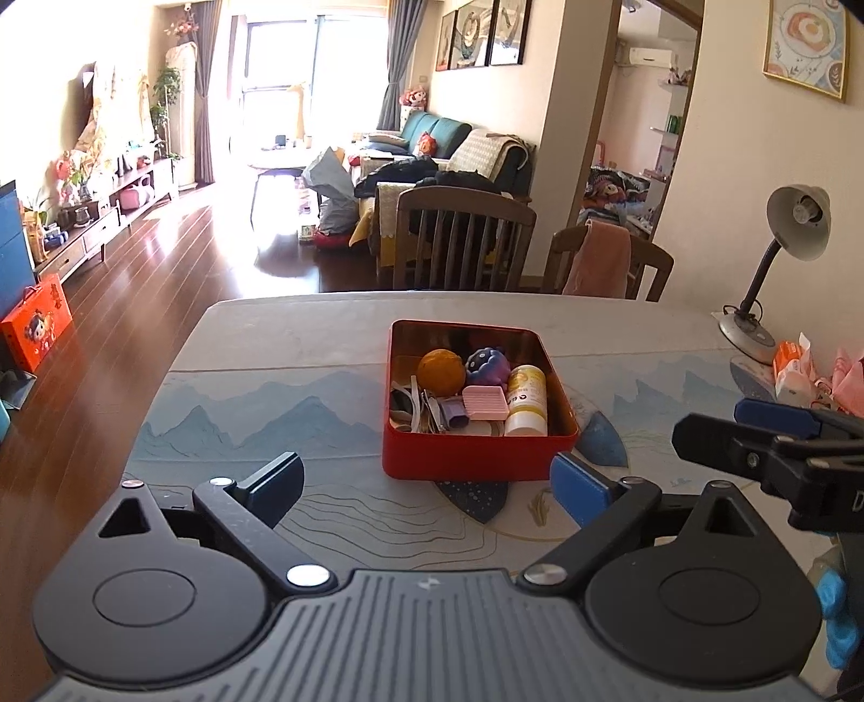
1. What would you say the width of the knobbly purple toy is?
5.0 centimetres
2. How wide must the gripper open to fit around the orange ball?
5.3 centimetres
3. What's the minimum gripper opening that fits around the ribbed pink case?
4.4 centimetres
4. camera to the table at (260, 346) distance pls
50.5 centimetres
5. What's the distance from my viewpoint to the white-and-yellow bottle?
40.1 centimetres
